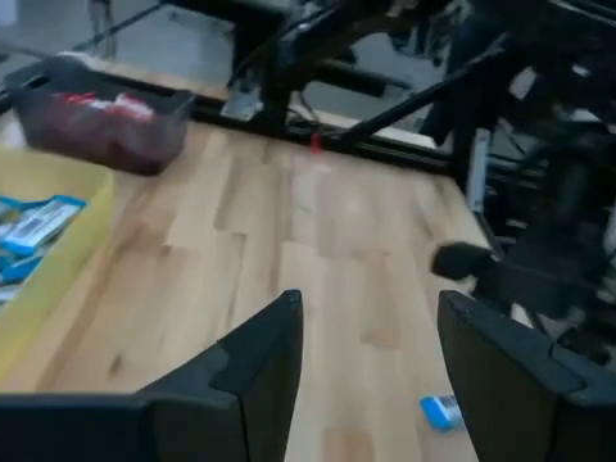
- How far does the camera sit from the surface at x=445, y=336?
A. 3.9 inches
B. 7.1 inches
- A. 3.9 inches
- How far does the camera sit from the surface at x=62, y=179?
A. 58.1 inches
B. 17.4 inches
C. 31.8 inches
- B. 17.4 inches
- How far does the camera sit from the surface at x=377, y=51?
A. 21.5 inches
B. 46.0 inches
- B. 46.0 inches
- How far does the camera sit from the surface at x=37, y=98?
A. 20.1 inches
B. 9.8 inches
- A. 20.1 inches
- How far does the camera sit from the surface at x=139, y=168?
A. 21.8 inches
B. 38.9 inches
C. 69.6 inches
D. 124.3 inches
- A. 21.8 inches
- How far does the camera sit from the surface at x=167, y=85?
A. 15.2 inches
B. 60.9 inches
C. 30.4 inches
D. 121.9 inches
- C. 30.4 inches
